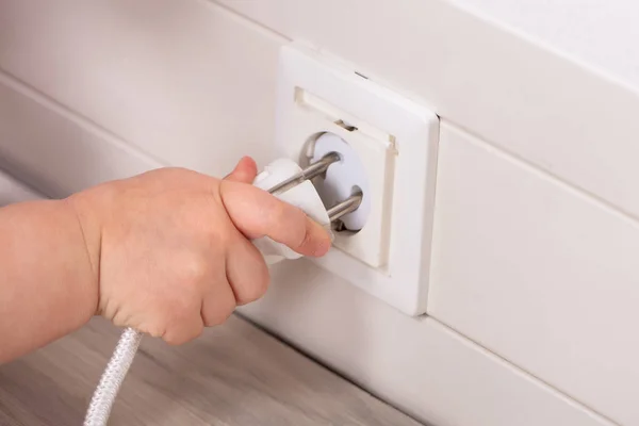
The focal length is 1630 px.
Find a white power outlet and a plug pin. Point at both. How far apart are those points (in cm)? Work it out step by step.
White power outlet: at (382, 164), depth ≈ 45.4 cm
Plug pin: at (307, 174), depth ≈ 47.0 cm
Offset in the image plane ≈ 2.1 cm
Depth offset = 47.0 - 45.4 = 1.6 cm
Straight-line distance = sqrt(offset in the image plane^2 + depth offset^2) = sqrt(2.1^2 + 1.6^2) = 2.6 cm
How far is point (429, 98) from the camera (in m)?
0.436
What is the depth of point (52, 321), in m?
0.450
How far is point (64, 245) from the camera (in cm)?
44.7
